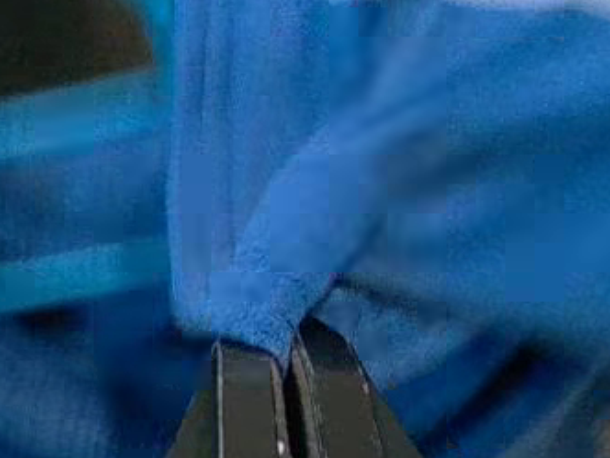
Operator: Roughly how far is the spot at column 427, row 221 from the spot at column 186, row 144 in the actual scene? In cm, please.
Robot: Around 4.0 cm.
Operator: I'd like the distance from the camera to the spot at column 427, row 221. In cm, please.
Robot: Somewhere near 12.0 cm.
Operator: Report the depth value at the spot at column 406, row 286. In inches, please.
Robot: Its depth is about 4.6 in.
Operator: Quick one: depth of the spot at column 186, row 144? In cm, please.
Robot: The camera is 11.8 cm from the spot at column 186, row 144.
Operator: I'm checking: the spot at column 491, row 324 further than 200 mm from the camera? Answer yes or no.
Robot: no
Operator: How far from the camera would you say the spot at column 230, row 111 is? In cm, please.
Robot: Approximately 12.3 cm.
